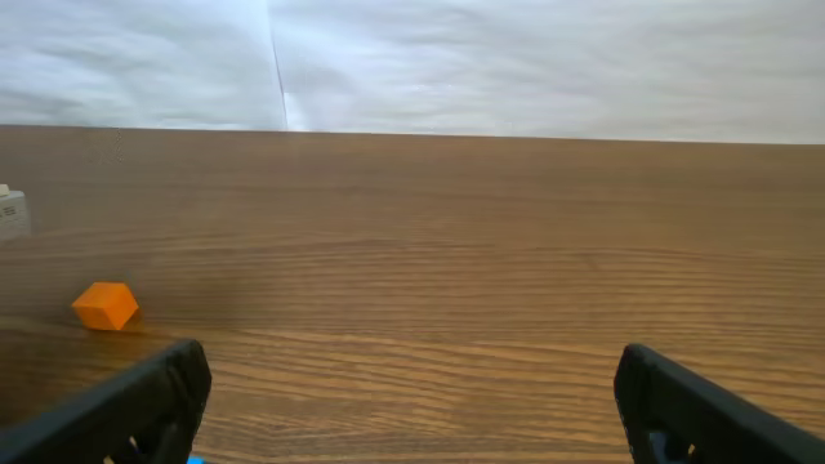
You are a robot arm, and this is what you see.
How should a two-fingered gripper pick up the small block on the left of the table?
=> Grip it gently by opposite sides
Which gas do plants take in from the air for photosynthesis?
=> Carbon dioxide
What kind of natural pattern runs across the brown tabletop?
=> Woodgrain
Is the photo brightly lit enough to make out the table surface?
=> Yes, it's clearly visible
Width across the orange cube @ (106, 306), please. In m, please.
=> Roughly 0.042 m
